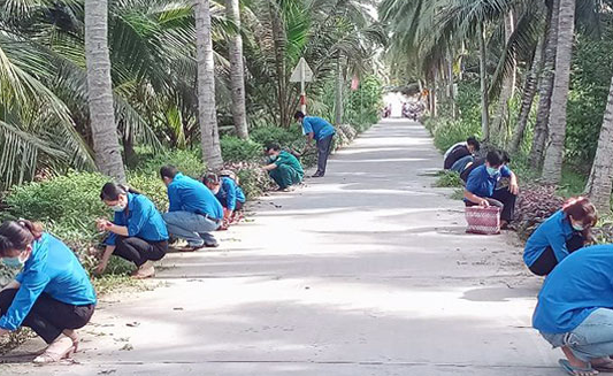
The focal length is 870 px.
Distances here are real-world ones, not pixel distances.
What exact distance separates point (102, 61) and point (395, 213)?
5355mm

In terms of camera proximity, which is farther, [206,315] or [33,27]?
[33,27]

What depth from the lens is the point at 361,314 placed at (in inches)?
295

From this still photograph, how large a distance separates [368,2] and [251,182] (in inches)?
989

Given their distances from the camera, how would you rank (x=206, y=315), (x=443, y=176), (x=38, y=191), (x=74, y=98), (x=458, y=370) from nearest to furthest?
(x=458, y=370) < (x=206, y=315) < (x=38, y=191) < (x=74, y=98) < (x=443, y=176)

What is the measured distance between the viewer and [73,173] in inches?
420

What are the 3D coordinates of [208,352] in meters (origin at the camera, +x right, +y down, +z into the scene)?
(-0.72, 1.22, 6.41)

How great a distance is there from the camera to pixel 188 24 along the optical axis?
63.4ft

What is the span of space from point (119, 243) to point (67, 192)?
1.20 m

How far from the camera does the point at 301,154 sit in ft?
73.1

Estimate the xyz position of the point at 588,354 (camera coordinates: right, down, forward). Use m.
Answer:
(1.85, 1.09, 5.63)

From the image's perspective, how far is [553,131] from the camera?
624 inches

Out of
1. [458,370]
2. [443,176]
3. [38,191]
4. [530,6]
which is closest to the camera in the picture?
[458,370]

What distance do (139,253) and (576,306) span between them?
15.7 ft

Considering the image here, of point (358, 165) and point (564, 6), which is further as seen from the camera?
point (358, 165)

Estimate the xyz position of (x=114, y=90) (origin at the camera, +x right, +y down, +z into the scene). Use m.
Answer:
(-3.81, -1.94, 17.25)

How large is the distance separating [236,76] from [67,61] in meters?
5.16

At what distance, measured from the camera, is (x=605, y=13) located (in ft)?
68.9

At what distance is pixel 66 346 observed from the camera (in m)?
6.30

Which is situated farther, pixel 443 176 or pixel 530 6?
pixel 530 6

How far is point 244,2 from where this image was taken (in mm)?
23511

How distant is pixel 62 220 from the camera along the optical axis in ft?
30.1

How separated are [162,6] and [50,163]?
9221mm
